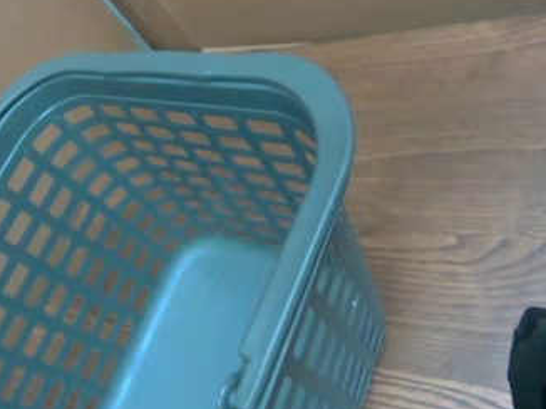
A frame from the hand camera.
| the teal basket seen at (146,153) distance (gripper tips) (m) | 0.377 |
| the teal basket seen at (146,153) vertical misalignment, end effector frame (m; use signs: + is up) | -0.140 |
